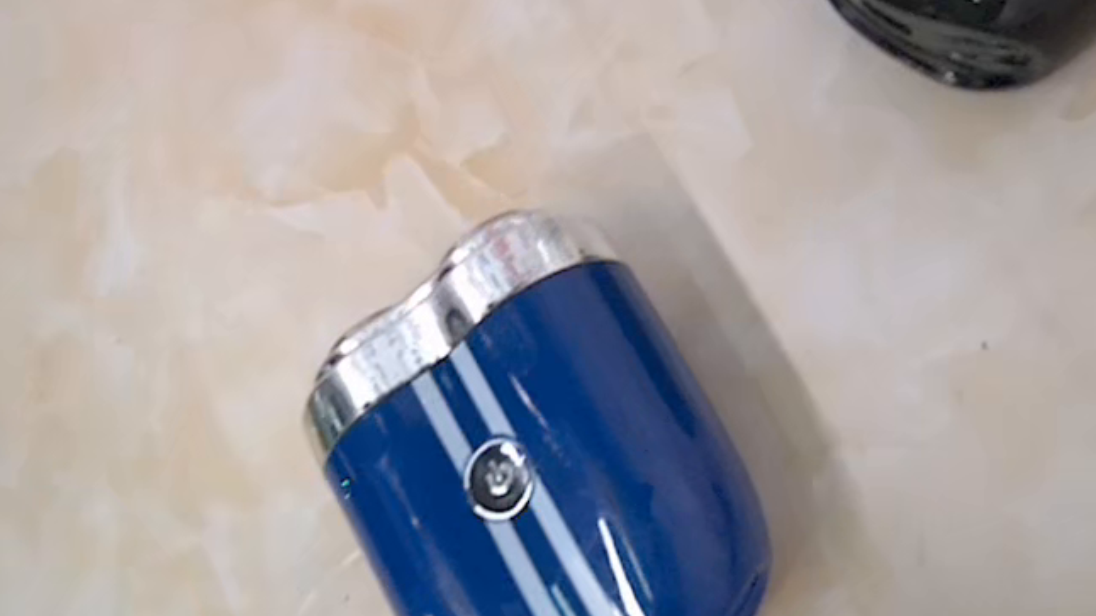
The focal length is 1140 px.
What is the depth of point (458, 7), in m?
0.21
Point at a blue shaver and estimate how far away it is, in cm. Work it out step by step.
Location: (543, 504)
Opposite edges: (377, 576), (703, 395)
Apparent size = √((703 - 377)² + (576 - 395)²) = 373 px
Physical size ≈ 5.4 cm
Distance = focal length × physical size / apparent size = 1140 × 5.4 / 373 = 16.5 cm
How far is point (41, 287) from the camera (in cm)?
23.6
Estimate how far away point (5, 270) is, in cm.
24.1
